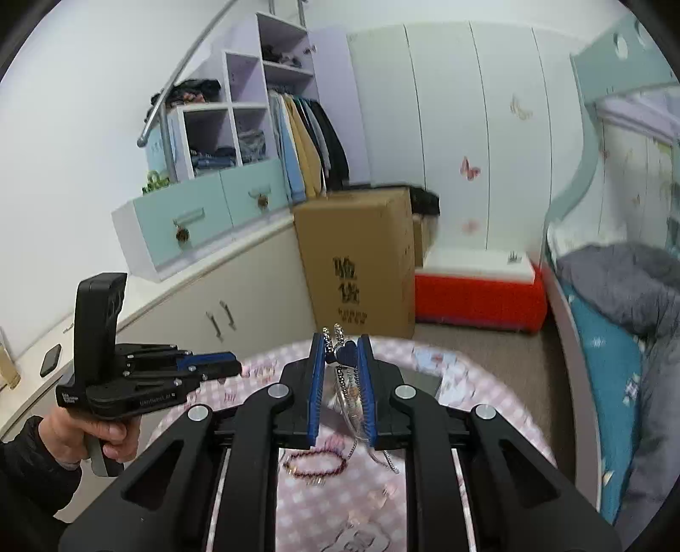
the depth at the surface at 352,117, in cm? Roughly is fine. 135
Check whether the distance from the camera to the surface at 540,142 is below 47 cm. No
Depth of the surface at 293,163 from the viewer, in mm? 1139
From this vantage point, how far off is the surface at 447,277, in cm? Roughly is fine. 128
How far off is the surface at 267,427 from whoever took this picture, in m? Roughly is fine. 0.06
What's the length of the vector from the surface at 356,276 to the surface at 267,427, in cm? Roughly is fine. 104
